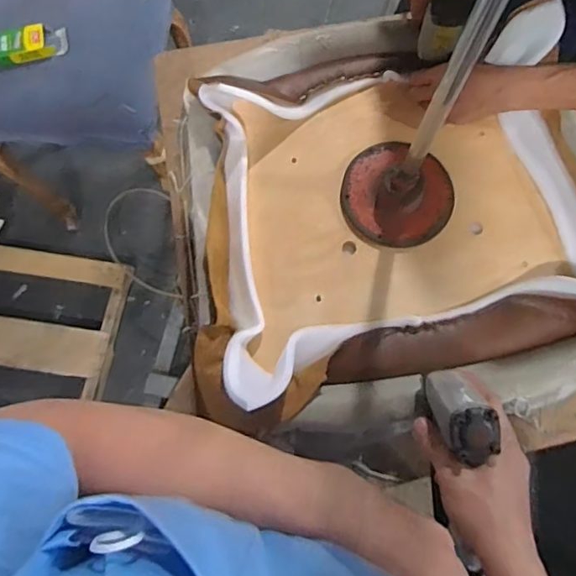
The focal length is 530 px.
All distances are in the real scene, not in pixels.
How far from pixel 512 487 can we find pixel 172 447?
11.79 inches

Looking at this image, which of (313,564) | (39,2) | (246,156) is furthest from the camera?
(39,2)

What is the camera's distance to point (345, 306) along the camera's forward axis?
2.181ft

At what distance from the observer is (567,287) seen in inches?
24.58

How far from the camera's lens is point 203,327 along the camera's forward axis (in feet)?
2.076

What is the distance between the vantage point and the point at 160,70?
78.4 cm

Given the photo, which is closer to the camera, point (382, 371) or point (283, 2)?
point (382, 371)

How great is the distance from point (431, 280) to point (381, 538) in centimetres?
33.6

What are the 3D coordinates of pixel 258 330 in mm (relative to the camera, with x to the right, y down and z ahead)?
(-33, 41, 640)

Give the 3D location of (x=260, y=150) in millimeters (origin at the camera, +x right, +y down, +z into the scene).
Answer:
(-36, -194, 707)

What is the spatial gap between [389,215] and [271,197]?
0.515 feet

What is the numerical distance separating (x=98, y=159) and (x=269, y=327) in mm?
1516

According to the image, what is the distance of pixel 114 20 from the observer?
1.183 metres

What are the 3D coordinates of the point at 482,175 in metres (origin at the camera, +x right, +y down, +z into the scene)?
(0.264, -0.156, 0.685)

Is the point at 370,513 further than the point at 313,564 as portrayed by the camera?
Yes

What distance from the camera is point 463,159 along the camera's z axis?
0.689m

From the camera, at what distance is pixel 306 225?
2.248 ft

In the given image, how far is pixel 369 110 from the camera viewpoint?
70.2cm

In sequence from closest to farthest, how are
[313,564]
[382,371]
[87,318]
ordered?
[313,564] < [382,371] < [87,318]

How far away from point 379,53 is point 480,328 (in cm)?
40.3

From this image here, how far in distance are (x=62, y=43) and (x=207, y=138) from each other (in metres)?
0.738

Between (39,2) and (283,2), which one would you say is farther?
(283,2)

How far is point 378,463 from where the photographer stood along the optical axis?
2.189 ft
